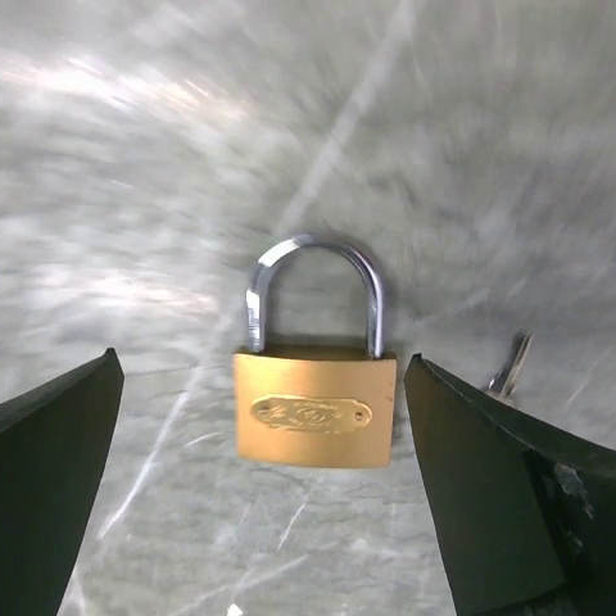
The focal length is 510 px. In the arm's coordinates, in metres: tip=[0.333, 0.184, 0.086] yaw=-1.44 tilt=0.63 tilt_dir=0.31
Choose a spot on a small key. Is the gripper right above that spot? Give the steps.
Small key: pixel (502, 385)
Spot straight below the gripper: (288, 307)
Error right in the image ≈ 0.092 m
Error up in the image ≈ -0.031 m
Image right, in the arm's axes = (cos(yaw), sin(yaw)) = (cos(-1.44), sin(-1.44)) = (0.130, -0.991)
Image up, in the arm's axes = (-sin(yaw), cos(yaw)) = (0.991, 0.130)
Move = error right × image right + error up × image up = 0.092 × (0.130, -0.991) + (-0.031) × (0.991, 0.130) = (-0.019, -0.095) m
Goal = tip + move = (0.333, 0.184) + (-0.019, -0.095) = (0.314, 0.089) m
Distance to move = √((-0.019)² + (-0.095)²) = 0.097 m
Lined up (within 0.02 m)? 0.097 ≥ 0.02, so no
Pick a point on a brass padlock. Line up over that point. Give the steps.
Brass padlock: pixel (313, 404)
Spot straight below the gripper: (288, 307)
Error right in the image ≈ 0.012 m
Error up in the image ≈ -0.037 m
Image right, in the arm's axes = (cos(yaw), sin(yaw)) = (cos(-1.44), sin(-1.44)) = (0.130, -0.991)
Image up, in the arm's axes = (-sin(yaw), cos(yaw)) = (0.991, 0.130)
Move = error right × image right + error up × image up = 0.012 × (0.130, -0.991) + (-0.037) × (0.991, 0.130) = (-0.035, -0.017) m
Goal = tip + move = (0.333, 0.184) + (-0.035, -0.017) = (0.298, 0.167) m
Distance to move = √((-0.035)² + (-0.017)²) = 0.039 m
Lined up already (within 0.02 m)? 0.039 ≥ 0.02, so no
